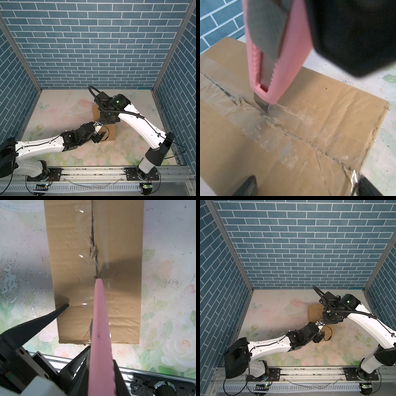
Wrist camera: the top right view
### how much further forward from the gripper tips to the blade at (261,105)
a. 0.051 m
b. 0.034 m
a

